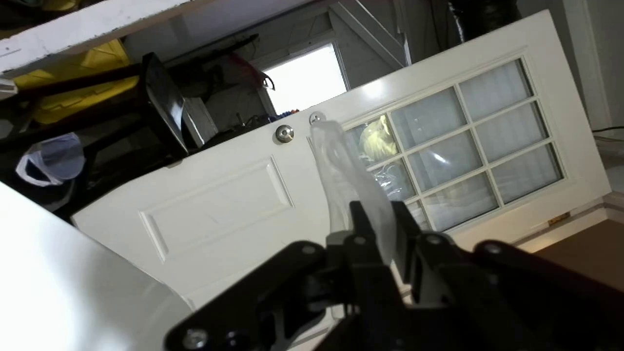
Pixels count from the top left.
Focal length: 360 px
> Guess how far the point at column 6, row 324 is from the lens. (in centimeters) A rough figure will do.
About 13 cm.
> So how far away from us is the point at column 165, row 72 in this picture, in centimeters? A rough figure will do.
About 147 cm.
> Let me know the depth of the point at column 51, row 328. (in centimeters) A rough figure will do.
About 15 cm.
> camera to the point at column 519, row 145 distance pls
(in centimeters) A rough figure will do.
About 150 cm.
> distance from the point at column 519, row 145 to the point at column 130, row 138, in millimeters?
About 1568 mm.
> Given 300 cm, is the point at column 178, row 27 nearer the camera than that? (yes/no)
Yes.
